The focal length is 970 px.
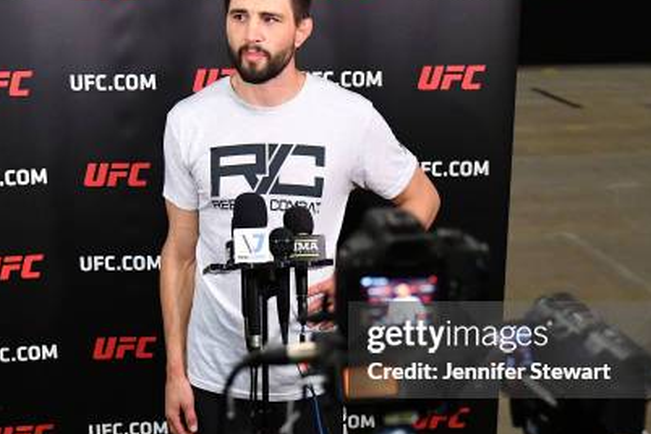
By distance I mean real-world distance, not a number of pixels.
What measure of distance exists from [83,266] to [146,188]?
0.35 metres

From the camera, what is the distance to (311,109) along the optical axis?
2.72 metres

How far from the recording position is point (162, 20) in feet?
10.2

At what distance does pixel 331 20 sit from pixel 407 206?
2.42 ft

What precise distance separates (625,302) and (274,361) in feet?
16.7

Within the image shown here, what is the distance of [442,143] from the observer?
3349 millimetres

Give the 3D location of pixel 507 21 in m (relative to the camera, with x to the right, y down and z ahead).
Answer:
(0.60, -0.64, 3.25)

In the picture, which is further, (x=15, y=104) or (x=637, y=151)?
(x=637, y=151)

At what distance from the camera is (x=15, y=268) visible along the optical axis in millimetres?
3191

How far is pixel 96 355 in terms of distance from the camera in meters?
3.33

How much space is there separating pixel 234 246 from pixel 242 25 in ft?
2.60

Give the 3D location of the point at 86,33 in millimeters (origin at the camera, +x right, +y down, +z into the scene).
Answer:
(-765, -590, 3071)

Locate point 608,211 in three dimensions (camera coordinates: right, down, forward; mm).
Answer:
(2259, -43, 7935)

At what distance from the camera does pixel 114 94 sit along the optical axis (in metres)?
3.15

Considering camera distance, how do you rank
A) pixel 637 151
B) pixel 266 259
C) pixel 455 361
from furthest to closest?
1. pixel 637 151
2. pixel 266 259
3. pixel 455 361

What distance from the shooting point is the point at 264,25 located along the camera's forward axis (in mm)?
2637

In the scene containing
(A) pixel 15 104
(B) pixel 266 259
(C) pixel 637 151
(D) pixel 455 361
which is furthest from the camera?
(C) pixel 637 151

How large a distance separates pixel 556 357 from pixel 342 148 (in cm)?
130

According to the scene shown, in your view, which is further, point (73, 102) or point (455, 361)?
point (73, 102)

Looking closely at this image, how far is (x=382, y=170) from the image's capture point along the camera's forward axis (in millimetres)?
2811

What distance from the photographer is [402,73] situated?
3.28 metres

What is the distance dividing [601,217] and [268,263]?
612 cm
